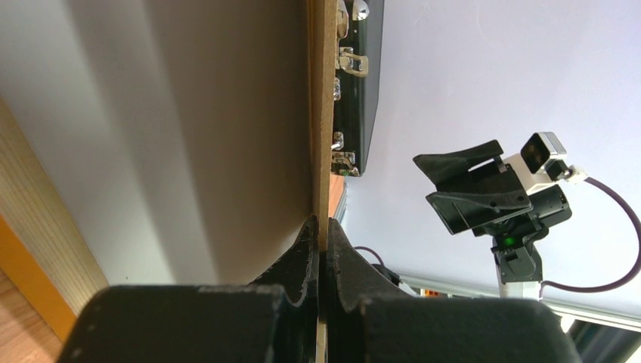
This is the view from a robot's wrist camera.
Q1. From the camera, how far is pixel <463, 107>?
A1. approx. 0.708 meters

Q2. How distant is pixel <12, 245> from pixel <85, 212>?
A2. approx. 0.036 meters

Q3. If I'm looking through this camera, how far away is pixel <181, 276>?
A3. approx. 0.191 meters

